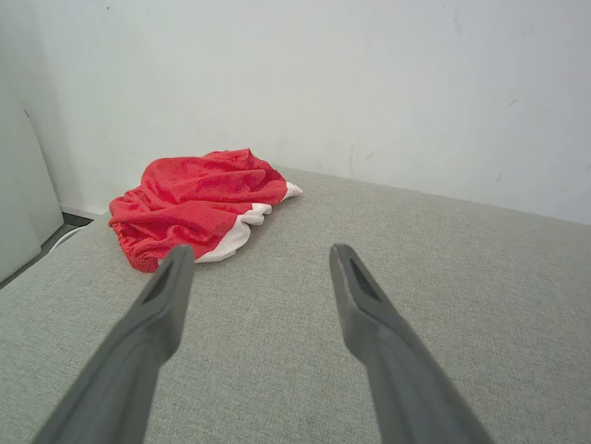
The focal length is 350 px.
Camera distance of point <585, 351>? (in cm) A rough figure will do. 28 cm.
Distance between point <367, 162> and point <585, 351> please
(in cm) A rough figure will do. 47 cm.
Tell me the distance from the viewpoint to point <133, 252>. (in cm) A rough figure will do. 31 cm.
In this image, is point <560, 101> over 33 cm away from the camera? Return a boolean. True
in the picture how much farther away point <367, 162> is than point <524, 244>
(in cm) A rough figure will do. 28 cm.
Is point <140, 361> farther from the camera than point <239, 302>, or is it the other way around? Point <239, 302>.
how far point <560, 101> from point <133, 252>
(in cm) A rough figure will do. 66 cm.
